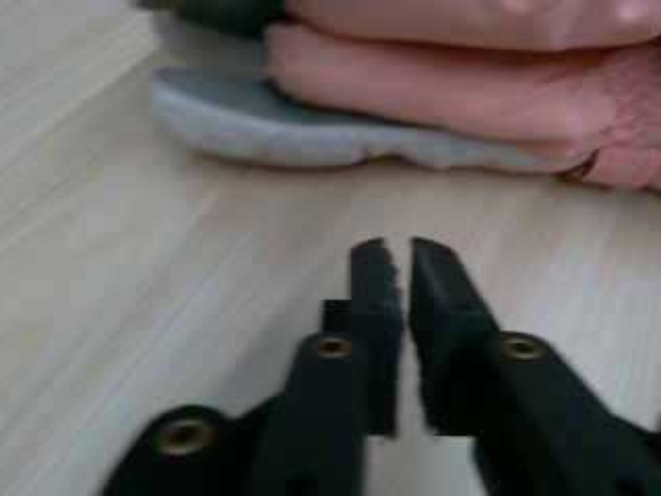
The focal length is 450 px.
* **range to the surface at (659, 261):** 14.6 centimetres.
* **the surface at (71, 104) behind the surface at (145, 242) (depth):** 2.4 centimetres.
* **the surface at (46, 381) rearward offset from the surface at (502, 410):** 6.2 centimetres.
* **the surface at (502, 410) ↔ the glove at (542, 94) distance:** 10.8 centimetres.
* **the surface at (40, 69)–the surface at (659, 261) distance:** 23.6 centimetres.
